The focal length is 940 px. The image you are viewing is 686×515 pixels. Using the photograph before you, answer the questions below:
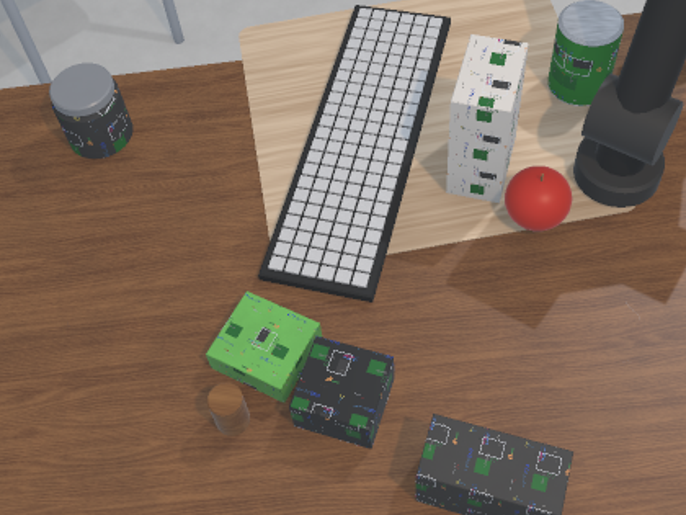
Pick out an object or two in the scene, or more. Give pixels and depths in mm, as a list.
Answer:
- keyboard [358, 156]: 1108 mm
- jar [90, 110]: 1081 mm

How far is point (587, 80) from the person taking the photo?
110.6 centimetres

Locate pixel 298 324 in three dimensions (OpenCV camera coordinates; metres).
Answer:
(-0.047, 0.069, 0.975)

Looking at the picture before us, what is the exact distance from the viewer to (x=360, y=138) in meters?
1.12

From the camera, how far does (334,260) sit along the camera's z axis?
1.03 meters

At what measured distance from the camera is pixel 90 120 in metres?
1.09

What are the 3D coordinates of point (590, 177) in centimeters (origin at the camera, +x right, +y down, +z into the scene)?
(27.6, -8.9, 105.0)

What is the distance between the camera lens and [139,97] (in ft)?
3.96

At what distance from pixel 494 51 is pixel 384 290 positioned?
28.1 centimetres

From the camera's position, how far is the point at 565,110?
1.15 meters

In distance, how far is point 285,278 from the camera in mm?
1028

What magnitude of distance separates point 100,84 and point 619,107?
1.926ft

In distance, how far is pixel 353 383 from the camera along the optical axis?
91.8cm
